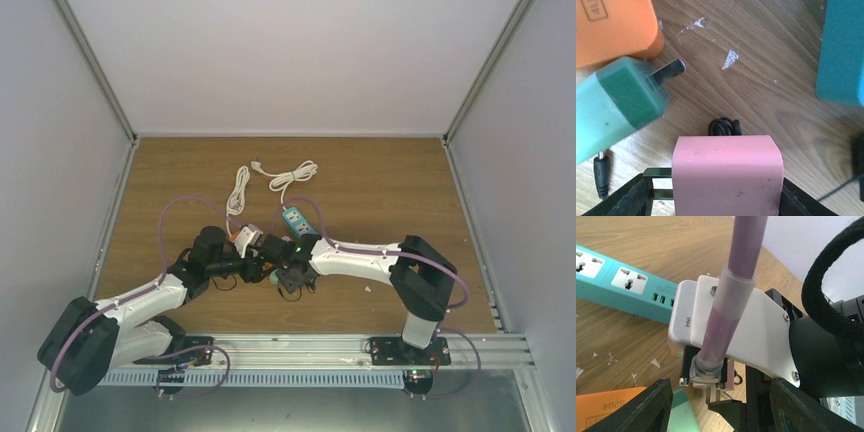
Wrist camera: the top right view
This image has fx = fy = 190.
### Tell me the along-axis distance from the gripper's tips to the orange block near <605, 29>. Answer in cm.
About 0.8 centimeters

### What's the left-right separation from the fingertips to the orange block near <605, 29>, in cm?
Left 3.9 centimeters

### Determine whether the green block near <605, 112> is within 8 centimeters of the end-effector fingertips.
Yep

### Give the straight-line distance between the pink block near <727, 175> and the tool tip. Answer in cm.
About 2.7 centimeters

